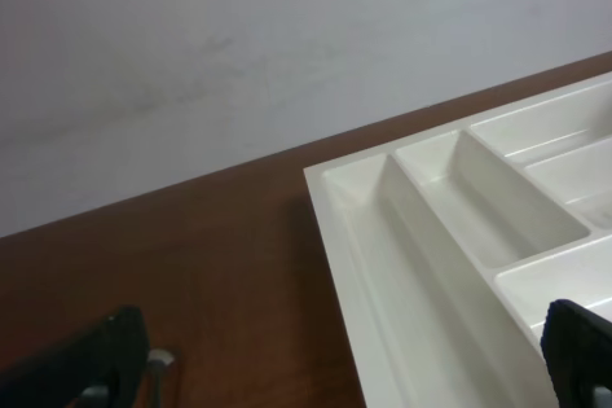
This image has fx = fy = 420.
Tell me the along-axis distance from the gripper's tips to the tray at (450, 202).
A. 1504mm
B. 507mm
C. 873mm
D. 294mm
D. 294mm

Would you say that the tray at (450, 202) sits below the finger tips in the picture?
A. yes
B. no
B. no

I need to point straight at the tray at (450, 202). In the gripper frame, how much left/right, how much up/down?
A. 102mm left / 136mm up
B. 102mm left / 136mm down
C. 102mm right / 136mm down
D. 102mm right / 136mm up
C. 102mm right / 136mm down

